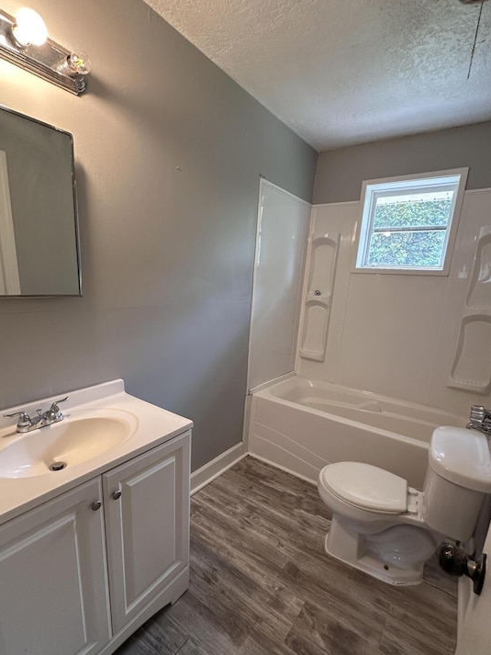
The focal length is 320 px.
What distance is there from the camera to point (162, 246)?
1694mm

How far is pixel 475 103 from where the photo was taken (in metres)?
2.09

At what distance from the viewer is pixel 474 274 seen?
7.72 feet

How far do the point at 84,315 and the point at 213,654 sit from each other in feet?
4.78

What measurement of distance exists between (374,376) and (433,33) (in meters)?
2.14

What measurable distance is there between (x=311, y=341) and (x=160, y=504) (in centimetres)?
220

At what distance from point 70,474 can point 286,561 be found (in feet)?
4.18

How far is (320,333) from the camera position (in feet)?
9.97

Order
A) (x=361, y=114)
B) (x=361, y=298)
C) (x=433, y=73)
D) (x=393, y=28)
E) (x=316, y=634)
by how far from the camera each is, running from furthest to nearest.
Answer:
(x=361, y=298)
(x=361, y=114)
(x=433, y=73)
(x=393, y=28)
(x=316, y=634)

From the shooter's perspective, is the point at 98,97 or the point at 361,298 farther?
the point at 361,298

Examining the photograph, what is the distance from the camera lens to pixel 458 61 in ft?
5.70

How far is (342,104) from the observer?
218cm

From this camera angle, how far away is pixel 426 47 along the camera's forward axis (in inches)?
65.2

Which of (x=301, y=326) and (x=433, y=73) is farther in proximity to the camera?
(x=301, y=326)

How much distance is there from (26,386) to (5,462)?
0.95ft

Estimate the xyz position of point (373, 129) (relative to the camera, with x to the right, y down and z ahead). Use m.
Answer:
(0.93, -1.44, 2.50)

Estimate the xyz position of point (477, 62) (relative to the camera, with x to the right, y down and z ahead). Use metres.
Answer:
(1.16, -1.31, 1.74)

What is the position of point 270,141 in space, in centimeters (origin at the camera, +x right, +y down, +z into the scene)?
(17, -127, 234)

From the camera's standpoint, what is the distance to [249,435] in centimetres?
258

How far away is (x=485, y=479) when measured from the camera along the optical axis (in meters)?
1.28

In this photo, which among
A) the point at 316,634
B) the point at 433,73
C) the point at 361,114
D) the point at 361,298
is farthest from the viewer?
the point at 361,298

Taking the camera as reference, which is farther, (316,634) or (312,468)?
(312,468)

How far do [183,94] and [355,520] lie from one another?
7.54 feet
